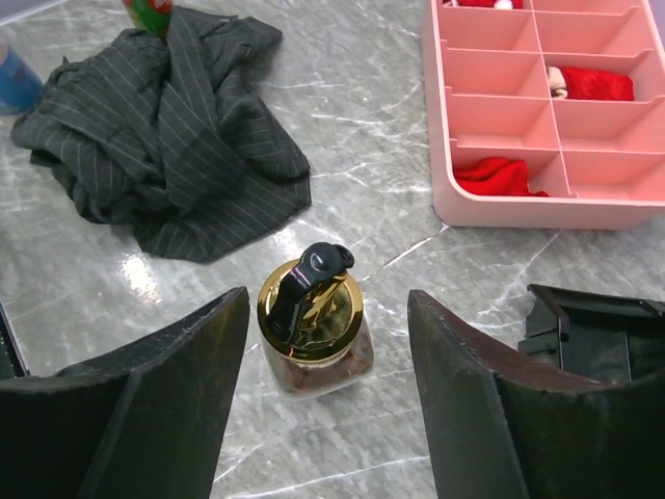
For the pink compartment tray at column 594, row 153, what's the left/right correction for the gripper? Use inches.
Right by 9.8 inches
Estimate the left/right move needed to align the gripper with the black cloth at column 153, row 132. Use inches.
Left by 6.1 inches
In this picture, the red green-labelled bottle is left of the gripper or right?
Left
